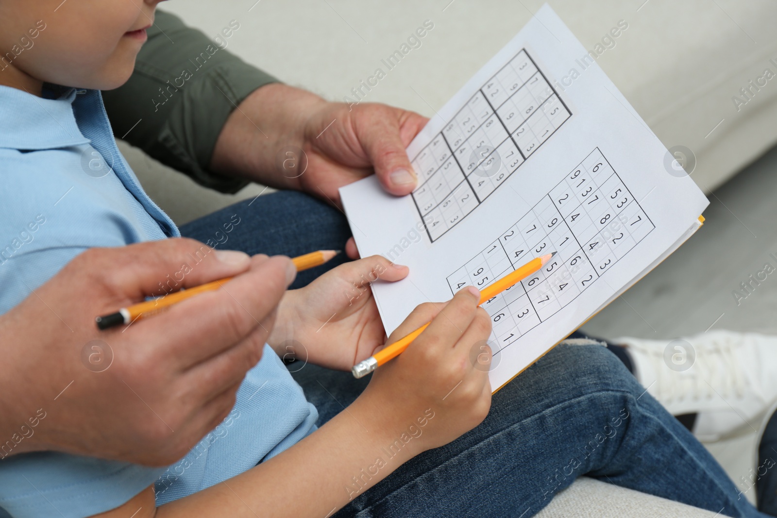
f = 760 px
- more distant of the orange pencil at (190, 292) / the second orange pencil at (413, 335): the second orange pencil
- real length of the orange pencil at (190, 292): 15.1 centimeters
